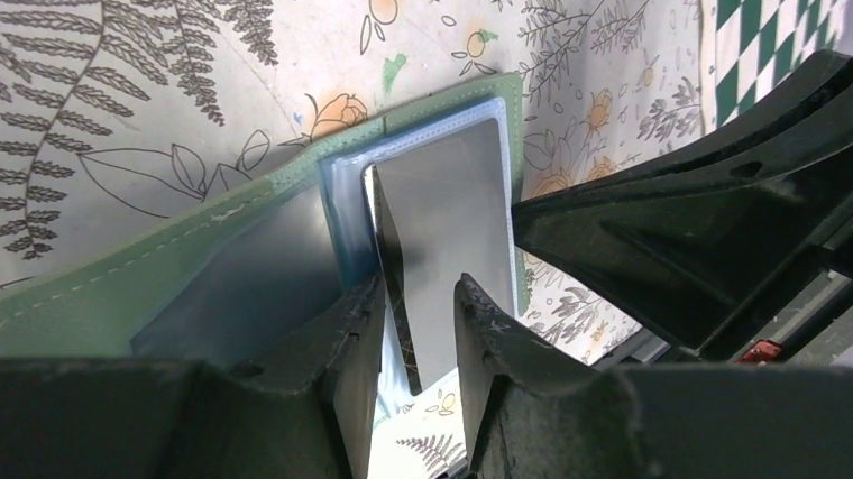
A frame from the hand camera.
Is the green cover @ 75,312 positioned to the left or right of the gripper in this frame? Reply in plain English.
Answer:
The green cover @ 75,312? left.
